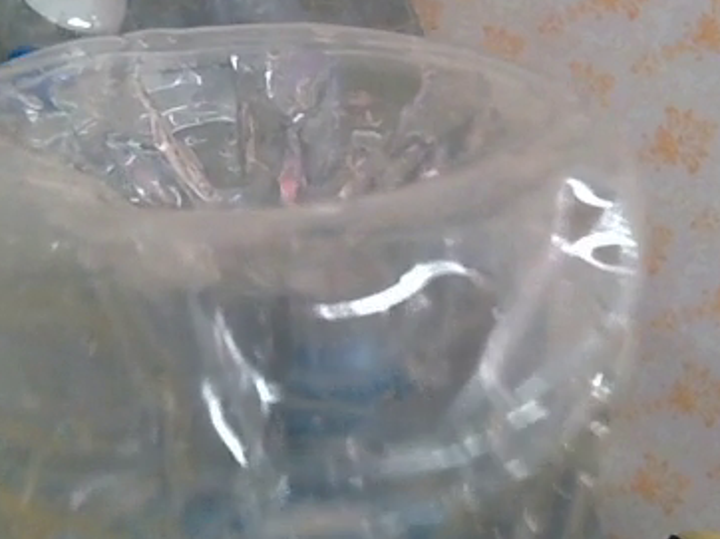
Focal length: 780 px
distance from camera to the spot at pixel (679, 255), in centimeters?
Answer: 67.4 centimeters, roughly.
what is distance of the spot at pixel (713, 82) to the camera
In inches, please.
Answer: Maybe 25.2 inches.
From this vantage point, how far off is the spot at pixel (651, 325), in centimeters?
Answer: 69.4 centimeters.
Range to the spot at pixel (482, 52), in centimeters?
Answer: 75.3 centimeters from the camera.
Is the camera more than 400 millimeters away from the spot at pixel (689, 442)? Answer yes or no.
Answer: yes
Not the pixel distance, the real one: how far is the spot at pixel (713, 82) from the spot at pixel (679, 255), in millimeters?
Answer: Roughly 143 millimeters in a straight line.
